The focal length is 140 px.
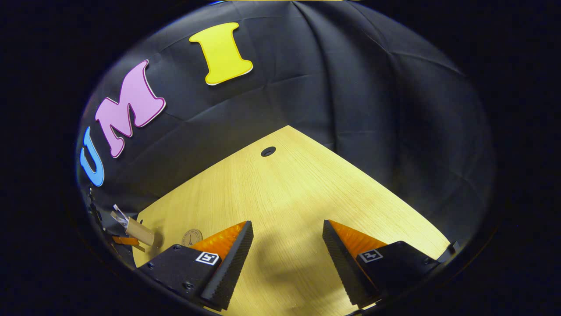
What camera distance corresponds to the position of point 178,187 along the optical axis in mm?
498

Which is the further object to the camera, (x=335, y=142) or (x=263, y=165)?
(x=335, y=142)

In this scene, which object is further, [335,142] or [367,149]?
[335,142]

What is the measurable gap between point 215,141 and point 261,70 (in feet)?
1.100

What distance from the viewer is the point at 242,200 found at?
0.296 m

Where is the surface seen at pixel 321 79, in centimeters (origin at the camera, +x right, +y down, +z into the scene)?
(15.1, -34.7, 42.4)

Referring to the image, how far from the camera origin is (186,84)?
1.016 ft

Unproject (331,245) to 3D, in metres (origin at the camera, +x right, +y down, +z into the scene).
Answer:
(0.046, 0.085, 0.101)

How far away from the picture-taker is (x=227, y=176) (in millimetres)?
406

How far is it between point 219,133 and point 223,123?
0.045m

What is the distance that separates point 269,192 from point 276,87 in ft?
1.326

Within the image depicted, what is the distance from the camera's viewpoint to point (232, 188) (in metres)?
0.345

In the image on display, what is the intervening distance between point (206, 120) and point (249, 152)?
20.5 centimetres

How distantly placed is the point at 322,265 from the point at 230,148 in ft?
1.685

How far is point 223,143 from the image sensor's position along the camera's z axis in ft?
1.651

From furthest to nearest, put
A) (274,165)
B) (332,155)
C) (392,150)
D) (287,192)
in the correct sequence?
(392,150), (274,165), (332,155), (287,192)

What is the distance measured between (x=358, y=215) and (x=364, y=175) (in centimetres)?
9.7

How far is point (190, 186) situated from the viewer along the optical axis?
445 millimetres

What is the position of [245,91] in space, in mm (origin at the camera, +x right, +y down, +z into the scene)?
(-120, -269, 415)

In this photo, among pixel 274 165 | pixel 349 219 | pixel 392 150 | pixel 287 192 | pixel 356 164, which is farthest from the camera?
pixel 356 164

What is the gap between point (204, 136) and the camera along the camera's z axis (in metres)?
0.452

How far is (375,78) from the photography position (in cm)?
29.3

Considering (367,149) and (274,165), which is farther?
(367,149)
